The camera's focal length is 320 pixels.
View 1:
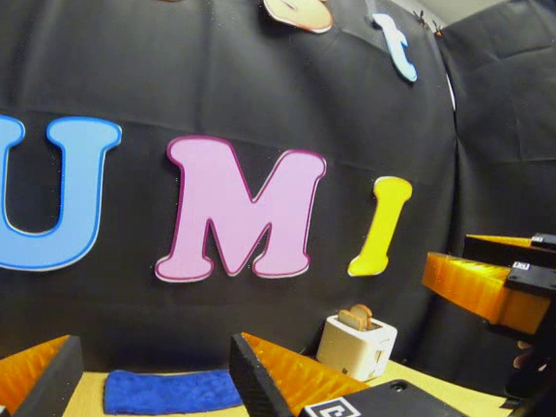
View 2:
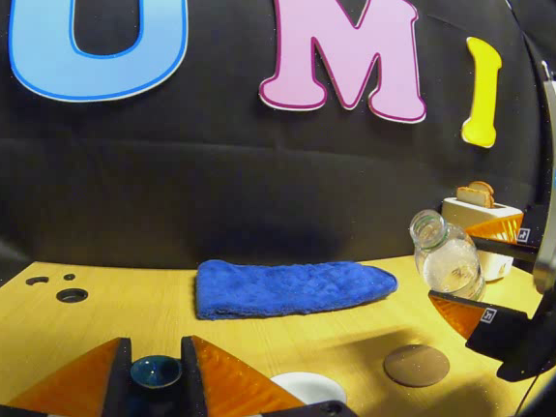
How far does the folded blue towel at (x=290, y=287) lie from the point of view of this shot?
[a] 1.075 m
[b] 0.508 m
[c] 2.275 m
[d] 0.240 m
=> [b] 0.508 m
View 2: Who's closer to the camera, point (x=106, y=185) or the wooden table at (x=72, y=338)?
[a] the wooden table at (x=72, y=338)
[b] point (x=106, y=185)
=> [a] the wooden table at (x=72, y=338)
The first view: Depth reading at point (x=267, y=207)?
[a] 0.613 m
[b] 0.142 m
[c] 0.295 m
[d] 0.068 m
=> [a] 0.613 m
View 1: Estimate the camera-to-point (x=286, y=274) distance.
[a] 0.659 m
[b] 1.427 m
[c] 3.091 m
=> [a] 0.659 m
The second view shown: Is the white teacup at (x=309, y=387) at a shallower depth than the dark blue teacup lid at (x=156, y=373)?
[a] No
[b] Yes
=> [a] No
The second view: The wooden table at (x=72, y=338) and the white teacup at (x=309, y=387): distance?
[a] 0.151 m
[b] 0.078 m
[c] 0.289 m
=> [c] 0.289 m
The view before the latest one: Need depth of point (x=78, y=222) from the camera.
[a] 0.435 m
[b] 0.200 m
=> [a] 0.435 m
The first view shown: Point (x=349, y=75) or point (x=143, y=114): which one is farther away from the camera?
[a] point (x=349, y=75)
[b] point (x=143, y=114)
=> [a] point (x=349, y=75)
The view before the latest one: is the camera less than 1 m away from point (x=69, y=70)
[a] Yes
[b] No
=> [a] Yes
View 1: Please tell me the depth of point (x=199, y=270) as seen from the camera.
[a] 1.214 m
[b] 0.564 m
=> [b] 0.564 m
